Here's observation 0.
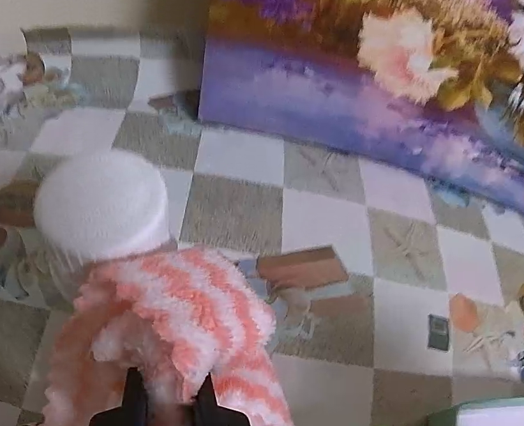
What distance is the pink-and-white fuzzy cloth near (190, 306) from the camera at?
11.4 centimeters.
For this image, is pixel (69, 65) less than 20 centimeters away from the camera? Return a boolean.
False
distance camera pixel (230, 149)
It's roughly 30.5 centimeters from the lens.
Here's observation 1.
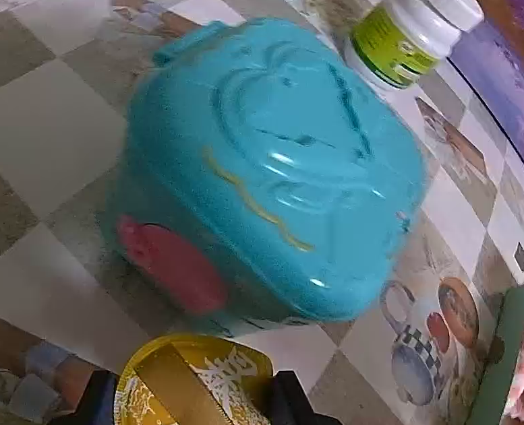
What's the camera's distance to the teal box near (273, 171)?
Depth: 9.4 centimeters.
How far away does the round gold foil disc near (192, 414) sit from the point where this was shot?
Its depth is about 10.4 centimeters.
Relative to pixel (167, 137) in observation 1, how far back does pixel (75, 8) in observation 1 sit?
It's 10.9 centimeters deeper.
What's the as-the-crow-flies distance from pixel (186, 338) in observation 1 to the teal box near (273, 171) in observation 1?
The distance is about 5.6 centimeters.
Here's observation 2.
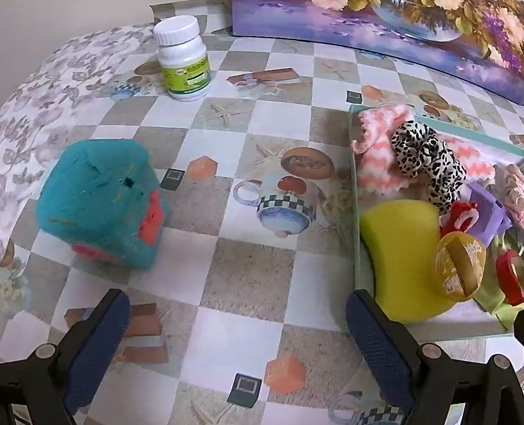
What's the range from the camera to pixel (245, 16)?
38.9 centimeters.
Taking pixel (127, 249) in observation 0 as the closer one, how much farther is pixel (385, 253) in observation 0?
Around 15.2 centimeters deeper.
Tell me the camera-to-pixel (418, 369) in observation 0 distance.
Its depth is about 22.9 centimeters.
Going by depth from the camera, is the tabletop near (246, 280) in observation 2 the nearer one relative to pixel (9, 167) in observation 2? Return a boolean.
True
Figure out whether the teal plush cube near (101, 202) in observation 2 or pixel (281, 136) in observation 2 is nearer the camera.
Looks like the teal plush cube near (101, 202) in observation 2.
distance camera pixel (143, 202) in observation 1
It's roughly 10.8 centimeters from the lens.
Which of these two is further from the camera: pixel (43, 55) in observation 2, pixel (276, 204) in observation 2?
It's pixel (43, 55) in observation 2.
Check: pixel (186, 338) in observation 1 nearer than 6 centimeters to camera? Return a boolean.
False
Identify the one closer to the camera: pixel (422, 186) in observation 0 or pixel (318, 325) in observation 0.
That would be pixel (318, 325) in observation 0.
